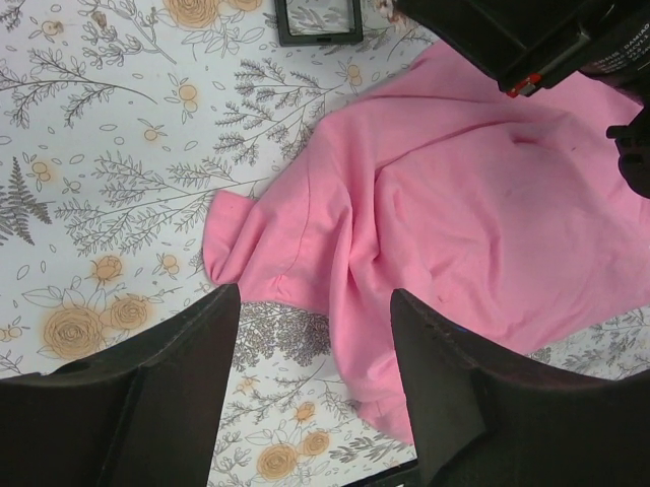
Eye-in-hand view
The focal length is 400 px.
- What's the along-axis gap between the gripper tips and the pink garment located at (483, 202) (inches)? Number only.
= 8.4
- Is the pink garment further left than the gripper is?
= no
